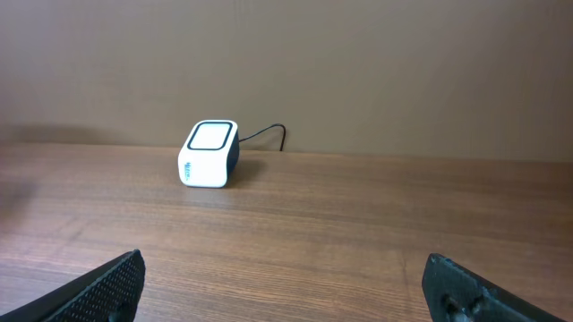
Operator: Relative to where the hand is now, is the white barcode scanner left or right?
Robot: left
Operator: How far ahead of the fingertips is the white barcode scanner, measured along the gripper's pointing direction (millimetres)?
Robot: 375
